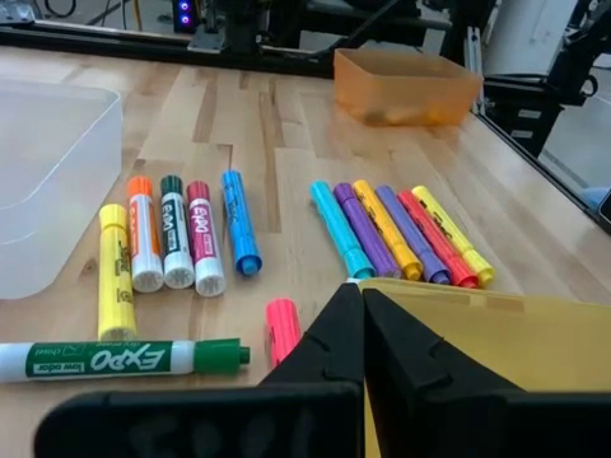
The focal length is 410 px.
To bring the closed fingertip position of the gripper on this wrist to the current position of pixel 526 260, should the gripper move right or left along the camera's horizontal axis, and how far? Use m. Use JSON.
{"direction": "right", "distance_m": 0.174}

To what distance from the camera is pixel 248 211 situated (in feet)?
1.177

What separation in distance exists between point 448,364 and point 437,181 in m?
0.406

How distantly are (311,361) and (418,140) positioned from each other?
51.2cm

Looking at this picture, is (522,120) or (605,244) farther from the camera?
(522,120)

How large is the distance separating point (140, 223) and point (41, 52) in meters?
0.521

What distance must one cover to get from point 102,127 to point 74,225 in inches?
3.15

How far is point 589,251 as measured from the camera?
1.202ft

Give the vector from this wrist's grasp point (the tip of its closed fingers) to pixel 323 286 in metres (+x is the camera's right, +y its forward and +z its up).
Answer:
(-0.003, 0.183, -0.021)

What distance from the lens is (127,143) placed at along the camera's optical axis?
1.441ft

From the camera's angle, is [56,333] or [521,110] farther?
[521,110]

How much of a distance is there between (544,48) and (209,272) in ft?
12.488

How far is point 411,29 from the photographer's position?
0.987 meters

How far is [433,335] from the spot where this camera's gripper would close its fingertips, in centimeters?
3.4

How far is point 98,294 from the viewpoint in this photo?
264 millimetres

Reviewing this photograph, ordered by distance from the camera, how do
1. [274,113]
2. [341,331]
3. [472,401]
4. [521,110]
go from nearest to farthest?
1. [472,401]
2. [341,331]
3. [274,113]
4. [521,110]

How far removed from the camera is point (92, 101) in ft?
1.205

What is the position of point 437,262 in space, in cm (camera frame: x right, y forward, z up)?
(9.6, 29.3, -2.4)

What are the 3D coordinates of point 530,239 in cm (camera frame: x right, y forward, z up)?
(20.8, 36.9, -1.0)

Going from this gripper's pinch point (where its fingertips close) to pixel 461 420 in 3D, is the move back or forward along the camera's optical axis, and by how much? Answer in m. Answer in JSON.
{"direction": "back", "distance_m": 0.063}

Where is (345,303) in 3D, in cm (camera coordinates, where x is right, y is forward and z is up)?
(0.9, 9.2, -1.7)

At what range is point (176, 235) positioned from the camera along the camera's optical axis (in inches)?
11.41

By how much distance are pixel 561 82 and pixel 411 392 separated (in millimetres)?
903

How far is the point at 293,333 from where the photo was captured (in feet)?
0.759

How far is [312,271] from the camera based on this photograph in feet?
0.995

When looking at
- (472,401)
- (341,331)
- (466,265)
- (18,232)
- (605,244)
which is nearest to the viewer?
(472,401)
